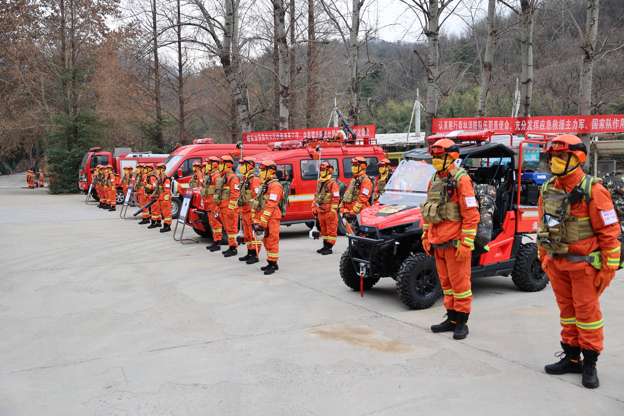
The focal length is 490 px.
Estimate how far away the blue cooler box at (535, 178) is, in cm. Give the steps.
Edge pixels: (521, 177), (548, 179)
Actual size ~ 41.5 cm
Size in the image = sqrt((548 - 521)**2 + (179 - 177)**2) = 27 px
Depth = focal length * actual size / size in the image = 490 * 41.5 / 27 = 753.1 cm
